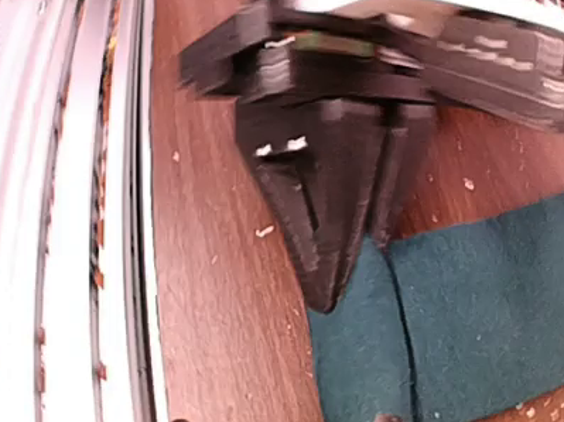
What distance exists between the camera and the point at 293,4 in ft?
0.508

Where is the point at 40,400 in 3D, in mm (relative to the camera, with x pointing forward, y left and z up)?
(179, 104, -83)

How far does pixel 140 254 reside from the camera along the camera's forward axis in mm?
215

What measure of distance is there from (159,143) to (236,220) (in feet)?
0.218

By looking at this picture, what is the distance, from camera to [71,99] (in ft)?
0.890

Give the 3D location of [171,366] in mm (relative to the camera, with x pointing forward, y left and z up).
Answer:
(188, 45, -64)

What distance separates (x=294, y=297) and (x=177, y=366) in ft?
0.187

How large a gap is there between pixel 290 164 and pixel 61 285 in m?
0.121

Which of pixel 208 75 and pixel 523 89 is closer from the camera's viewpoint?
pixel 523 89

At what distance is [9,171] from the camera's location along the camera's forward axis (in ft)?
0.799

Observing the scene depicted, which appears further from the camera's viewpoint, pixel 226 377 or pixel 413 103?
pixel 226 377

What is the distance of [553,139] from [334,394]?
18.3 centimetres

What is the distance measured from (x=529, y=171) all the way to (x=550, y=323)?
8.4cm

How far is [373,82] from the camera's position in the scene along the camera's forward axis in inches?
5.91

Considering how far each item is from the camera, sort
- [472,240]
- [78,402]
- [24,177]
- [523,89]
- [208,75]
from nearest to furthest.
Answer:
1. [523,89]
2. [208,75]
3. [78,402]
4. [472,240]
5. [24,177]

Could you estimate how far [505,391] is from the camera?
0.556ft

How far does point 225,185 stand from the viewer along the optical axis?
0.764 ft

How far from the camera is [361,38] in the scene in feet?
0.485

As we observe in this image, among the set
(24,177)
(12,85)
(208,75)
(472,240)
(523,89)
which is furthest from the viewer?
(12,85)

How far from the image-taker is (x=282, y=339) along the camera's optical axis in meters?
0.192

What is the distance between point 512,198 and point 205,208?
0.150 meters

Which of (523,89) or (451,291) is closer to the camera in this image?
(523,89)

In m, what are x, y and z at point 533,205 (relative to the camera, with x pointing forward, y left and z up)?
(0.213, -0.123, 0.002)
